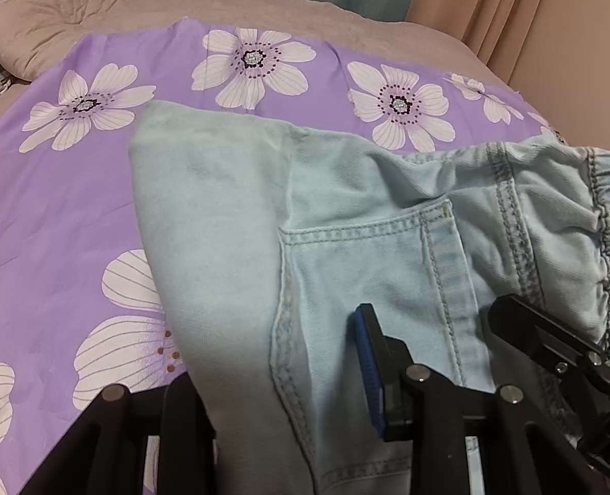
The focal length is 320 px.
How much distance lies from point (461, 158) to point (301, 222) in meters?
0.093

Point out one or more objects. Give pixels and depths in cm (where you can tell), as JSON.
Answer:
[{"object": "purple sheet", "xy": [36, 217]}, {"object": "pants", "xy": [368, 227], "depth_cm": 14.3}]

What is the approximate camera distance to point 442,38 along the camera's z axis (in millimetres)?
958

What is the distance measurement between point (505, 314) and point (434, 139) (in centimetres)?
46.1

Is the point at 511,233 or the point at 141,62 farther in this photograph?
the point at 141,62

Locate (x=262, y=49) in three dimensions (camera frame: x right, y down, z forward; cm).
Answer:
(-8.1, -35.7, 48.5)

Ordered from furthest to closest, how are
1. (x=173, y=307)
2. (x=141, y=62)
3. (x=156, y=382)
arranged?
(x=141, y=62), (x=156, y=382), (x=173, y=307)

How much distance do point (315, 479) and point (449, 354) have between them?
8.0cm

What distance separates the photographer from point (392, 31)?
89.1 cm

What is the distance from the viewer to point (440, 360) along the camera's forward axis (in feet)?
0.403

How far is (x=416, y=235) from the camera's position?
0.142 meters

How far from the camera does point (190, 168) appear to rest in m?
0.109

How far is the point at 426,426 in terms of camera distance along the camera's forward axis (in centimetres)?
5.9

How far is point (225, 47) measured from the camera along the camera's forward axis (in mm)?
470

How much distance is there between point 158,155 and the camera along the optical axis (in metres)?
0.111

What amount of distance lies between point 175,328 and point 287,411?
0.132 feet

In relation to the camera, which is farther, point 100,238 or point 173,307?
point 100,238

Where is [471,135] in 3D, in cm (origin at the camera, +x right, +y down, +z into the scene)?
(32.2, -21.6, 52.0)
